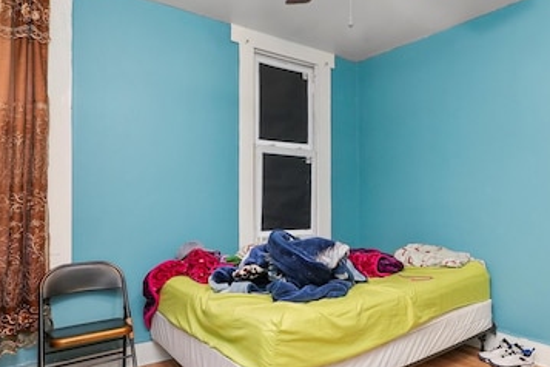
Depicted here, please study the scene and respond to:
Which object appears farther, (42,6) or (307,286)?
(42,6)

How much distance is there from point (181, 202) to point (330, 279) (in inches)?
54.3

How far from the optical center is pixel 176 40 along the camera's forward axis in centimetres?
298

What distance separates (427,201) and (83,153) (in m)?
2.60

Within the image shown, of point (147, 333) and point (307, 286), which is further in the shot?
point (147, 333)

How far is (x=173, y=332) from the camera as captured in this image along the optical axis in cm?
236

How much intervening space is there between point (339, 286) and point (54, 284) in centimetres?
170

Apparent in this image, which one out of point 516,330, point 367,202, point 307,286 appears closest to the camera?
point 307,286

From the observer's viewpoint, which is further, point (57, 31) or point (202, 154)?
point (202, 154)

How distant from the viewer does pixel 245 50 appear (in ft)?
10.7

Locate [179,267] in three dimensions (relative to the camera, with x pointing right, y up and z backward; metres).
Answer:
(-0.60, -0.56, -2.63)

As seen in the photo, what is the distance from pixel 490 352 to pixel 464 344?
212 millimetres

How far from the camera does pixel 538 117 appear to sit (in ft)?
7.87

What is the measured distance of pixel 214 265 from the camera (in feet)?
8.42

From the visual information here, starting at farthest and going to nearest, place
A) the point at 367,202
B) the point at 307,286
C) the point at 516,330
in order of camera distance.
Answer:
the point at 367,202 → the point at 516,330 → the point at 307,286

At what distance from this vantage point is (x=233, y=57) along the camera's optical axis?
126 inches

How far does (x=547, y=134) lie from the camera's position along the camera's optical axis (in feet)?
7.70

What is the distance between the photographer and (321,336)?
1.71 metres

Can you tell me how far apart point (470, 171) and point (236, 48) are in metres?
2.13

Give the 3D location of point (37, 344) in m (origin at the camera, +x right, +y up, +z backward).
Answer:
(-1.36, -0.95, -2.47)

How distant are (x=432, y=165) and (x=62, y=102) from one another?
2714mm

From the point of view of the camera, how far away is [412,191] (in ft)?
10.8

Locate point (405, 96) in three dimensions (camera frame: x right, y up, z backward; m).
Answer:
(1.23, 0.80, -3.38)
